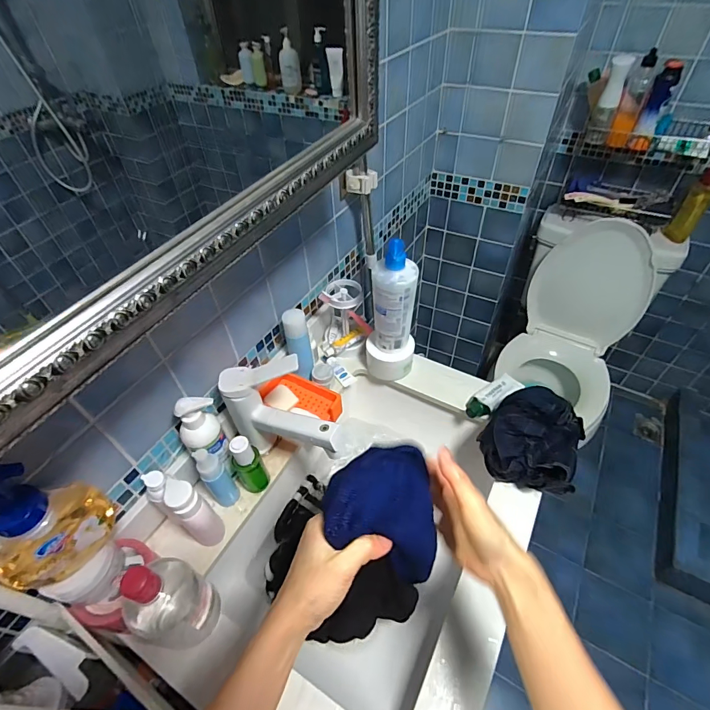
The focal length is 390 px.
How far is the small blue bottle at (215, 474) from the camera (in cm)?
55.1
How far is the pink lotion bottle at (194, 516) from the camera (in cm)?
50.7
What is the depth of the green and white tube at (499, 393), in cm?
69.3
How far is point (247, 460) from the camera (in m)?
0.546
